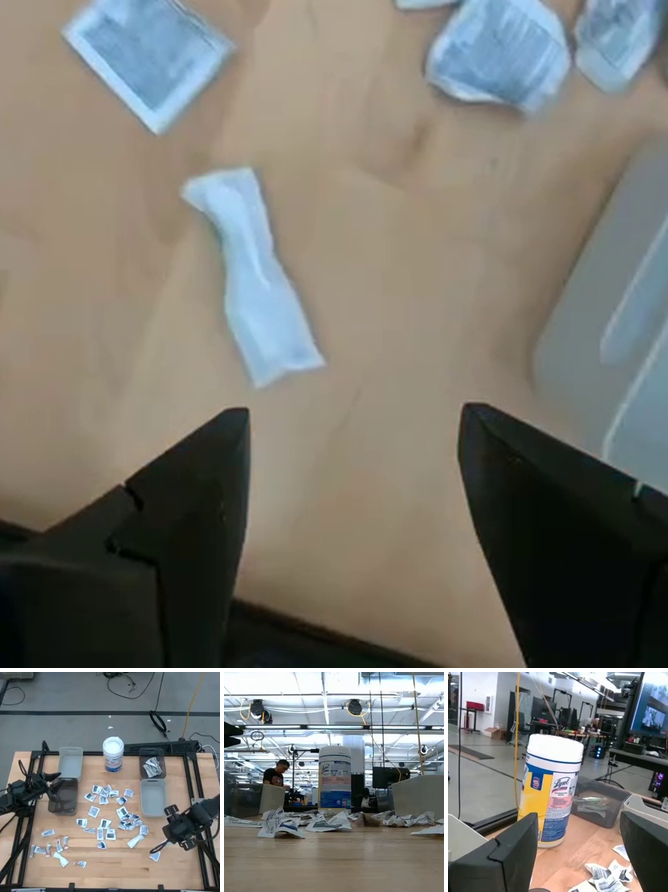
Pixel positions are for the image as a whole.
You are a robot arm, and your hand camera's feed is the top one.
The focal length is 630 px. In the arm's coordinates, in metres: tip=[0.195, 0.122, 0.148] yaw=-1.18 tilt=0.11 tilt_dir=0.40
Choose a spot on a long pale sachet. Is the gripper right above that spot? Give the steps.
Long pale sachet: pixel (253, 301)
Spot straight below the gripper: (317, 278)
Offset right in the picture ≈ -0.026 m
Offset up in the picture ≈ -0.010 m
Picture right, in the arm's axes = (cos(yaw), sin(yaw)) = (cos(-1.18), sin(-1.18)) = (0.381, -0.925)
Picture up, in the arm's axes = (-sin(yaw), cos(yaw)) = (0.925, 0.381)
Move = offset right * picture right + offset up * picture up = -0.026 * (0.381, -0.925) + (-0.010) * (0.925, 0.381) = (-0.019, 0.020) m
New position = tip + move = (0.195, 0.122) + (-0.019, 0.020) = (0.176, 0.142) m
Length of the move = sqrt((-0.019)^2 + 0.020^2) = 0.028 m
Lined up (within 0.02 m)? 0.028 >= 0.02, so no
